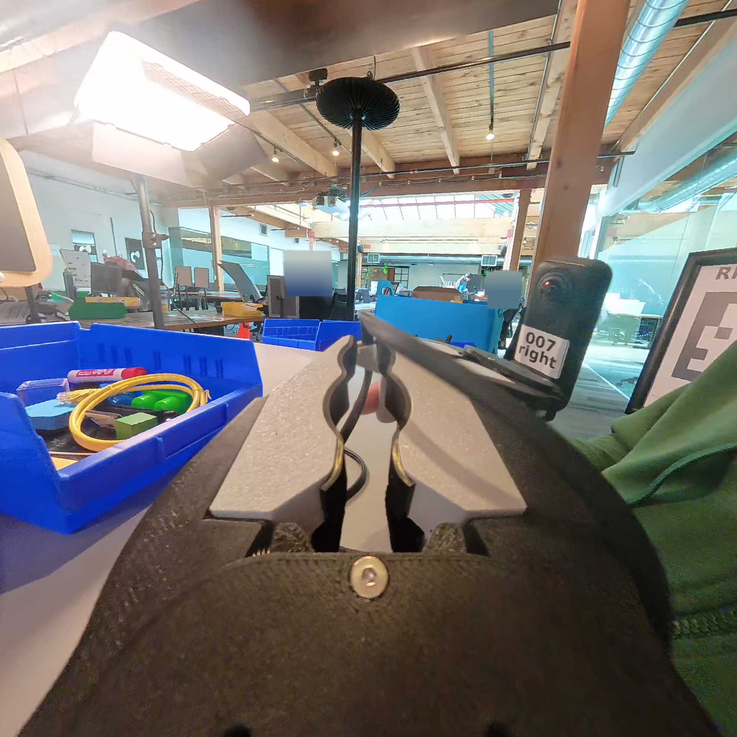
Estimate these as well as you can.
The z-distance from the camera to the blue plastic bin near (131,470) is 22.2 centimetres.
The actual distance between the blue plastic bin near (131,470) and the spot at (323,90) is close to 178.2 centimetres.
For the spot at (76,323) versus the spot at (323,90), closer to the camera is the spot at (76,323).
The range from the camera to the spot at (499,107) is 399.3 centimetres.
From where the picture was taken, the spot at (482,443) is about 7.8 centimetres away.
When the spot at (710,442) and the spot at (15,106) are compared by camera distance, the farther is the spot at (15,106).
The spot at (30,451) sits 17.6 centimetres from the camera.
